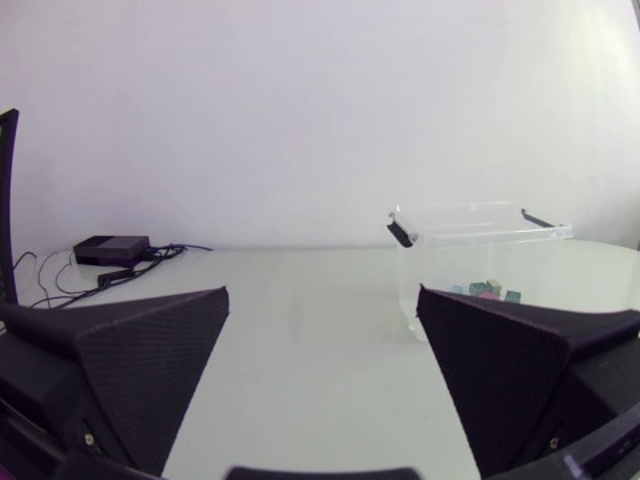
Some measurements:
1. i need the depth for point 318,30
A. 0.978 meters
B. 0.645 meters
B
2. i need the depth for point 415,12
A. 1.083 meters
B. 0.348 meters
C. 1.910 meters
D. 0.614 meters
D
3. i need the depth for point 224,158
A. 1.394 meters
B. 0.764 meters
B
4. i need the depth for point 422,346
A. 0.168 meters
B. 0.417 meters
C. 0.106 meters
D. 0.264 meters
B
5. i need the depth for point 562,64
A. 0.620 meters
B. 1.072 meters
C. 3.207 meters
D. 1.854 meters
A
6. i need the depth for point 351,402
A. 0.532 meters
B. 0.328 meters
B
